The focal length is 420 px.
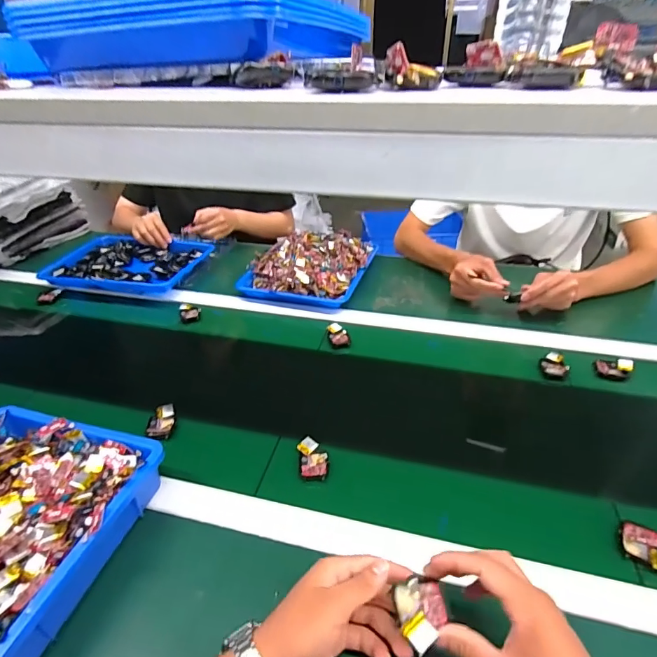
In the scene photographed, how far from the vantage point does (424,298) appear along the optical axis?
88.2cm

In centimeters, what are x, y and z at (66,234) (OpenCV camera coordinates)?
(-69.5, -25.0, 112.8)

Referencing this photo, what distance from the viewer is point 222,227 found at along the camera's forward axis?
41.32 inches

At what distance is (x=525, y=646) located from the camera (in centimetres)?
28.9

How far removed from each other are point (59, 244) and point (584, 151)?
1.266 m

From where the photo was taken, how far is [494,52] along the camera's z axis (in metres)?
0.290

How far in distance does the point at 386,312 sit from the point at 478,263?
19.7cm

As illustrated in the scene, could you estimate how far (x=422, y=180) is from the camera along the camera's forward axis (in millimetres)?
1033

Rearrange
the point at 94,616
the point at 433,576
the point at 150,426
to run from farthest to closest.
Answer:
the point at 150,426
the point at 94,616
the point at 433,576

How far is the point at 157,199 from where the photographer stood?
3.780ft

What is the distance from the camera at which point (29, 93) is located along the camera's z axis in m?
0.372

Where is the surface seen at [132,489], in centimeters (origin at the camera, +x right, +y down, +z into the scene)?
(-20.4, 16.7, 44.0)

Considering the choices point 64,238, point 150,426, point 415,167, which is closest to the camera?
point 150,426

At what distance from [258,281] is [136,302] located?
263 millimetres

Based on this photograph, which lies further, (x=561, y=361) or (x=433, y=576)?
(x=561, y=361)

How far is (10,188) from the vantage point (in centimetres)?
94.9

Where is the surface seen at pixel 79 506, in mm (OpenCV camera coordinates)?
(-250, 179, 426)

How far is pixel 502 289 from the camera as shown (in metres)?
0.781

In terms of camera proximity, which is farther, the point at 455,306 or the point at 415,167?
the point at 415,167

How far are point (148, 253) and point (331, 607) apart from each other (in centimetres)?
91.1

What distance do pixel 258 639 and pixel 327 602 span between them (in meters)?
0.057

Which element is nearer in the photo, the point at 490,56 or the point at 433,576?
the point at 490,56

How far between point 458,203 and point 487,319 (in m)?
0.333
